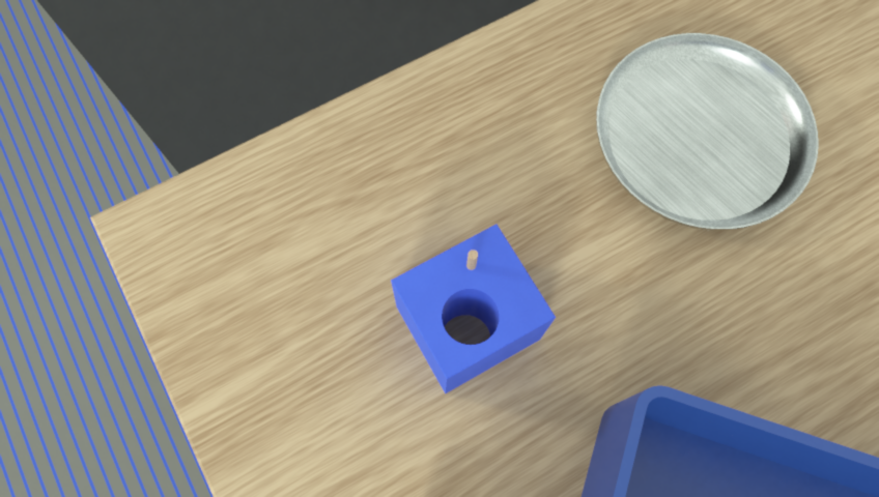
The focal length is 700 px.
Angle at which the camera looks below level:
71°
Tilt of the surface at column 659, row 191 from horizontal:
0°
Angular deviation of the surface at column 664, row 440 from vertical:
90°
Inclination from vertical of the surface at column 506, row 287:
90°
